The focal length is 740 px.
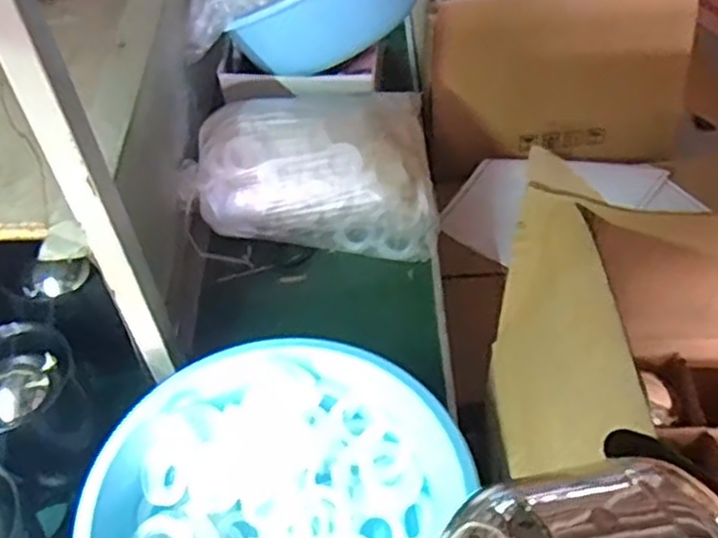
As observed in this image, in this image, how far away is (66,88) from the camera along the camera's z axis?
580 millimetres

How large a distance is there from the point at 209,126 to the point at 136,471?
529mm

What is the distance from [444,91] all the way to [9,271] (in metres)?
0.748

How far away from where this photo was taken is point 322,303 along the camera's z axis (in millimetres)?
1035

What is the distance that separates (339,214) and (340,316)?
0.146 metres

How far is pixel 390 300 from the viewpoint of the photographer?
103.3cm

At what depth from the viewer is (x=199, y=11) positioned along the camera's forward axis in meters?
1.112

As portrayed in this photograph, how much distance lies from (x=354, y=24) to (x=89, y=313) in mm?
593

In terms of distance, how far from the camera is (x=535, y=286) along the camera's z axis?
76.8cm

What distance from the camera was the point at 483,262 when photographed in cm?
119.5

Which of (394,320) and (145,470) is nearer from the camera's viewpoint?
(145,470)

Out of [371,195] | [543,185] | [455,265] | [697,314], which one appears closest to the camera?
[543,185]

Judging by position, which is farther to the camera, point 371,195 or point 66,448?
point 371,195

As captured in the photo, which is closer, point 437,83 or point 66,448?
point 66,448

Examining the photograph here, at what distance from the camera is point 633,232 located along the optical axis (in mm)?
714

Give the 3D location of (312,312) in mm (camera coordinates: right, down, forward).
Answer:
(-65, 61, 1029)

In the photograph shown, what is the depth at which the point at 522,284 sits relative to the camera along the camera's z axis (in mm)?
795

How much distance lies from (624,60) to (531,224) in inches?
24.51

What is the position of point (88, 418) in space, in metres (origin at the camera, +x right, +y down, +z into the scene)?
(-0.299, 0.165, 0.813)

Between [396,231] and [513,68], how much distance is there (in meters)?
0.394

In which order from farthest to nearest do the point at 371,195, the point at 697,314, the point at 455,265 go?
1. the point at 455,265
2. the point at 371,195
3. the point at 697,314

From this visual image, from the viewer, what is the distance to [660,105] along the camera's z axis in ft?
4.175

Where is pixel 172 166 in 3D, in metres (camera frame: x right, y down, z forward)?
(-0.268, -0.147, 1.060)
